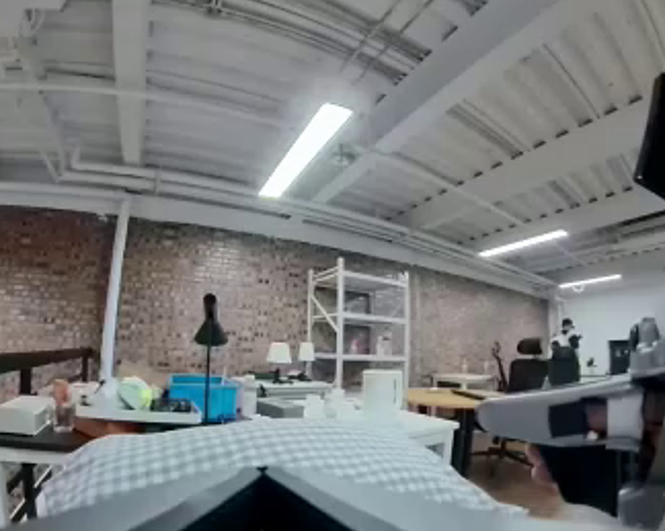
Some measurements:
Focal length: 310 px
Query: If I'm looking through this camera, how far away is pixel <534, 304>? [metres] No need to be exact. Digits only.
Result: 6.34
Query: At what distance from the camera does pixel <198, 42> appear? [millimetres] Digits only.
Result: 1766
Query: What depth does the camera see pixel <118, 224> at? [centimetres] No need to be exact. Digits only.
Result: 261
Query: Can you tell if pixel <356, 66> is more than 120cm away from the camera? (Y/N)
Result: Y
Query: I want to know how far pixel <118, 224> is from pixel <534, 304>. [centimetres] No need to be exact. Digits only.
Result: 749
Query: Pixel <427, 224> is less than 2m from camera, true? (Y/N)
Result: N
